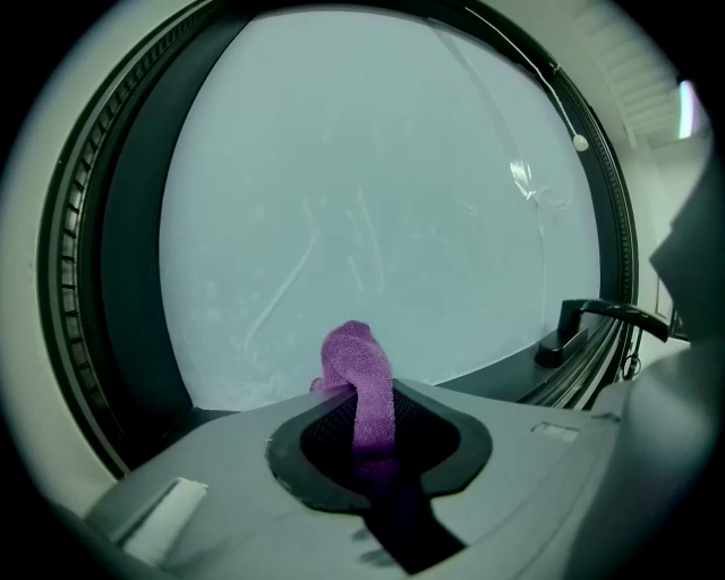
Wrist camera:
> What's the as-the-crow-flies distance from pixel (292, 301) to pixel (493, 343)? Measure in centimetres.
~18.8 cm
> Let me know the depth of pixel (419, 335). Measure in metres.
Pixel (419, 335) sits about 0.130 m away.
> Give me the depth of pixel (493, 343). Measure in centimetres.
The depth is 14.5 cm.
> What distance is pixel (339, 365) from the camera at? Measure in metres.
It's about 0.101 m away.
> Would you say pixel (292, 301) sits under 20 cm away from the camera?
yep
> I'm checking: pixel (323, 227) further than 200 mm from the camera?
nope
